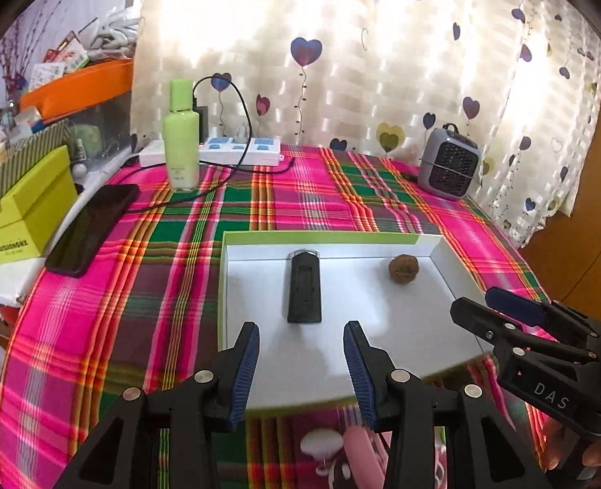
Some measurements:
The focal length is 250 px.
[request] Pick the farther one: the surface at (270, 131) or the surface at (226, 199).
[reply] surface at (270, 131)
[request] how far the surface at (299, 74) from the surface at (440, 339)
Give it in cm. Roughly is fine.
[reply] 50
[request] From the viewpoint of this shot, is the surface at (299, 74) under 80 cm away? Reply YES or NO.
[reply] YES
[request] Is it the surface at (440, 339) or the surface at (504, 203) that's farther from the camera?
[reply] surface at (504, 203)
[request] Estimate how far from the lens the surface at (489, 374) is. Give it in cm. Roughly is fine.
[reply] 17
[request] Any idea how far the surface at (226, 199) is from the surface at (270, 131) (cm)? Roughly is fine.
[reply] 27
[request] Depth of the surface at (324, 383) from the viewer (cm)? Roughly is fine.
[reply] 16
